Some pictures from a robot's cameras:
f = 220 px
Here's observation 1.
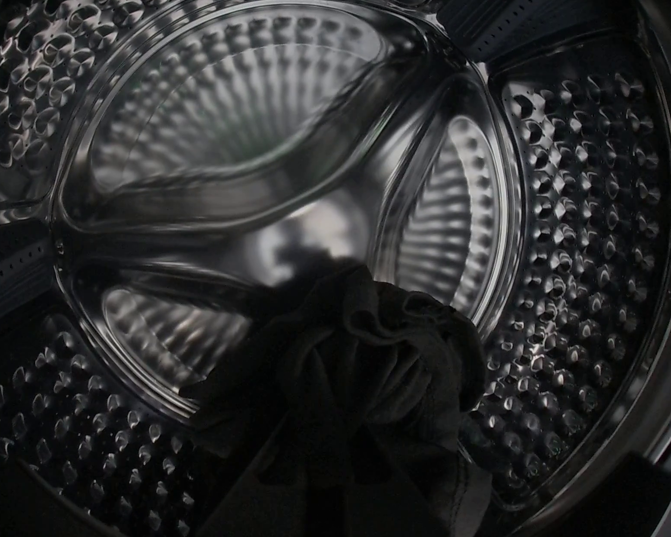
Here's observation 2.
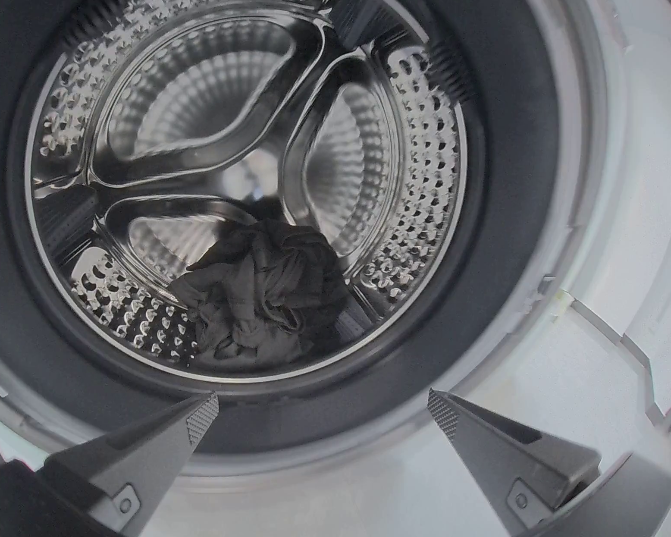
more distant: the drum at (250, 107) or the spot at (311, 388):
The drum at (250, 107).
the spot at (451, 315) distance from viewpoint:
15.5 cm.
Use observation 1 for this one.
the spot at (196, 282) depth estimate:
15.4 cm.
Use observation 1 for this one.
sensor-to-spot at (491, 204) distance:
23.4 cm.
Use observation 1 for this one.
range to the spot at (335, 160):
15.1 cm.
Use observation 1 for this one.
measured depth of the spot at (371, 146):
15.6 cm.
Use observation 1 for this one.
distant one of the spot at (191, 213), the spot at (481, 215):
The spot at (481, 215).
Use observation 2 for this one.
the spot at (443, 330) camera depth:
15.7 cm.
